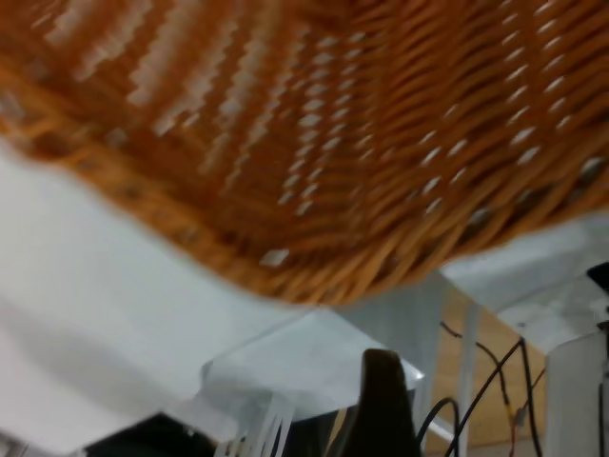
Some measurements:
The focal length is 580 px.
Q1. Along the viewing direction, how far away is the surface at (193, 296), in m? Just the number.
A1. 0.352

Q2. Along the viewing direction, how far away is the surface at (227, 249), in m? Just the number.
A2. 0.169

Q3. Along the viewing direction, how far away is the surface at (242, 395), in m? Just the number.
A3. 0.438

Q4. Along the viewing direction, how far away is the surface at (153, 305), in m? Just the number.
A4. 0.375

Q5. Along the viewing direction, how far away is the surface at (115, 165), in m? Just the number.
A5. 0.160

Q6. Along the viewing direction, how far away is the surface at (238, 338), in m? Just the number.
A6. 0.374

